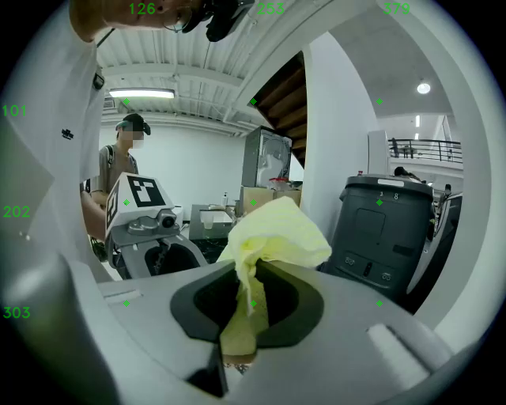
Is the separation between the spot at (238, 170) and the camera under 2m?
no

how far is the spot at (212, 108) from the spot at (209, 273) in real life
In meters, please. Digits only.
3.16

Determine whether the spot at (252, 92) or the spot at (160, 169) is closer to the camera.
spot at (252, 92)

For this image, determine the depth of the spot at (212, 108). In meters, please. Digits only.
2.23

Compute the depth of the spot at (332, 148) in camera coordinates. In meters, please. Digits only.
0.76

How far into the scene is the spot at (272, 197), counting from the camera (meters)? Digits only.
0.76

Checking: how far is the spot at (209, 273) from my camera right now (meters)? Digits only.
0.07

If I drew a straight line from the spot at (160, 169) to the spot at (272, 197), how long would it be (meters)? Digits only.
2.99

